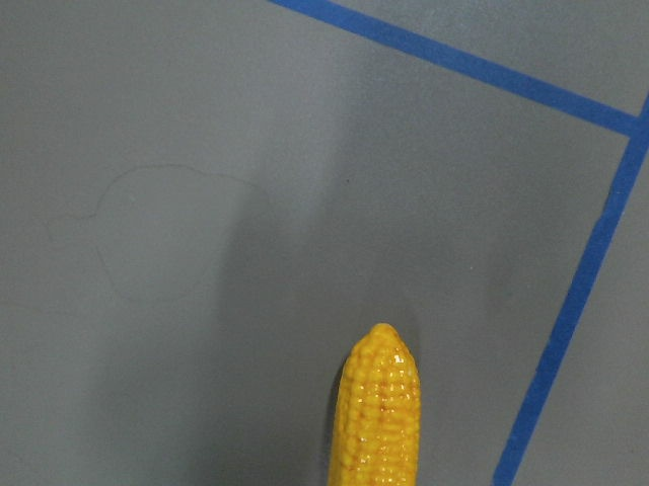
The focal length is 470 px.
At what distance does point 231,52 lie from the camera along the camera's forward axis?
0.220 meters

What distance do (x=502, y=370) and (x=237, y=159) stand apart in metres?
0.162

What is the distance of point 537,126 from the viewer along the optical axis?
0.719ft

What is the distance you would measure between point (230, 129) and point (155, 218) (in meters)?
0.056

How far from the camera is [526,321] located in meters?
0.223

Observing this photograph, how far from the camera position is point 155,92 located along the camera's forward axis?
8.69 inches

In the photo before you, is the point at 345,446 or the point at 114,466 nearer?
the point at 345,446

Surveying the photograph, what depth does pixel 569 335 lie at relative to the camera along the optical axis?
0.223 m

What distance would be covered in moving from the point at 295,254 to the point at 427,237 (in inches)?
2.49

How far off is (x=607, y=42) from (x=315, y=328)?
0.192 metres

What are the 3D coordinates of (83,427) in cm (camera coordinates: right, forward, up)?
(-11.8, 22.9, -9.2)

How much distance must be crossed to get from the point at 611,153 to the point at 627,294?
67mm

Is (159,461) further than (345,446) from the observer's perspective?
Yes

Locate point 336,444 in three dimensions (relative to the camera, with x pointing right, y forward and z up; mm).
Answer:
(5, 200, -87)

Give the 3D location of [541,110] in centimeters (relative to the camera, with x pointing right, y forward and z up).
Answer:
(10.1, 21.9, 6.1)

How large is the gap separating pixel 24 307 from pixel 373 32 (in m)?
0.212

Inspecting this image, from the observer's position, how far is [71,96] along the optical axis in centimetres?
22.1

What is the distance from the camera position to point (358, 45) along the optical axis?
0.219 m

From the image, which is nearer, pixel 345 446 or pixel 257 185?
pixel 345 446

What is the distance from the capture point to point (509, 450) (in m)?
0.226

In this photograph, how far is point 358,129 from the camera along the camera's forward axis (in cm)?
22.0
